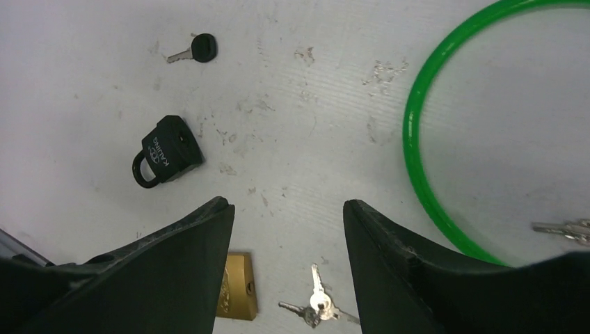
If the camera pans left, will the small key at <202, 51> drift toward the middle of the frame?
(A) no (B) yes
(B)
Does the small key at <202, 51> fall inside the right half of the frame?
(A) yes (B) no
(B)
